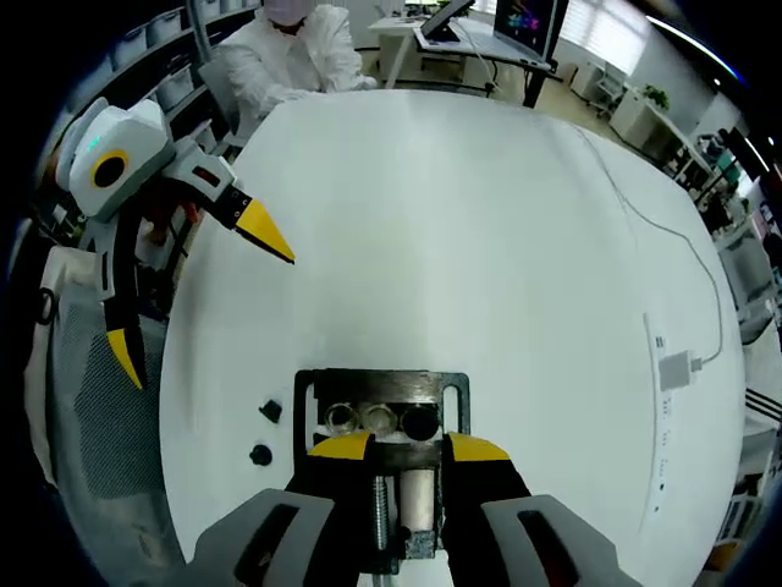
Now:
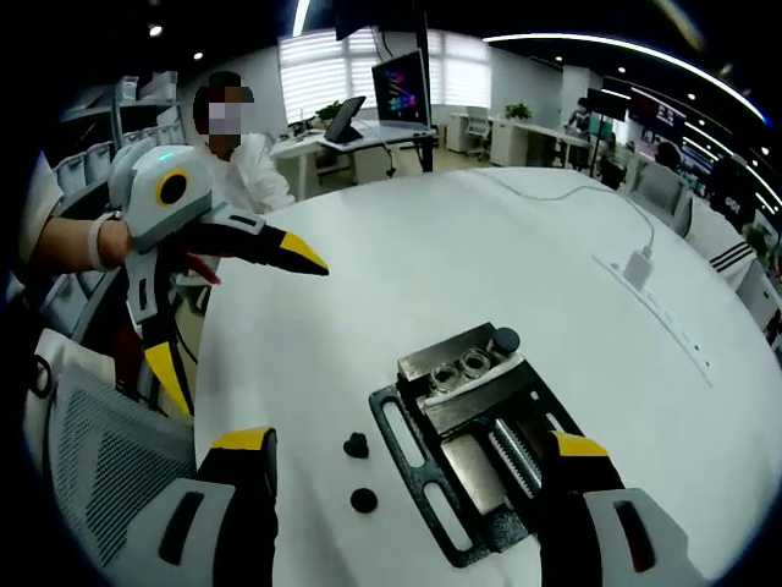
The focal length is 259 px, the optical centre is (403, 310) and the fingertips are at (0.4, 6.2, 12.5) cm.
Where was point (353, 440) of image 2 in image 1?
[268, 408]
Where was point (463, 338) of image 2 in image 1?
[387, 383]
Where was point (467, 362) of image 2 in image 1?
[368, 414]
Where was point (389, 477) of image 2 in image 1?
[286, 446]
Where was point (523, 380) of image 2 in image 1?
[422, 459]
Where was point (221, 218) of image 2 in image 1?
[185, 170]
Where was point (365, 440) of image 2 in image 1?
[280, 410]
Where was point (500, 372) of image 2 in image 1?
[398, 440]
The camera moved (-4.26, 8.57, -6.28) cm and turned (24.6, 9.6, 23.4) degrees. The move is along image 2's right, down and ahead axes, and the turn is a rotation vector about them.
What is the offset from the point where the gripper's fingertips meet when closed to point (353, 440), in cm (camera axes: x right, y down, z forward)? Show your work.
In image 1: (268, 408)
Lens distortion: too large to triangulate
Estimated depth ≈ 16.6 cm
Right of the camera ≈ -3.5 cm
Down from the camera ≈ 9.3 cm
From the fingertips = (right, down, depth) - fingertips = (-3.5, 9.3, 16.6) - (0.4, 6.2, 12.5) = (-3.9, 3.1, 4.1) cm
Between the fingers? no
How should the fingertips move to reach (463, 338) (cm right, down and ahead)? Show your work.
In image 1: (387, 383)
Lens distortion: small
With the camera's turn undone = (387, 383) rotated by (-24.6, -9.6, -23.4) degrees = (400, 540)
Parallax in y = 540 - 338 = 202 px
Pixels from centre = 540 - 310 = 230 px
Depth = (focal length × move down - pixels from centre × move ahead) / parallax = (259 × 8.57 - 230 × (-6.28)) / 202 = (2219.63 - (-1444.4)) / 202 = 3664.03 / 202 = 18.1 cm
Right of the camera = (x - centre x) × depth / focal length = (463 - 403) × 18.1 / 259 = 4.2 cm
Down from the camera = (y - centre y) × depth / focal length = (338 - 310) × 18.1 / 259 = 2.0 cm
From the fingertips = (right, down, depth) - fingertips = (4.2, 2.0, 18.1) - (0.4, 6.2, 12.5) = (3.8, -4.2, 5.6) cm
Between the fingers? no
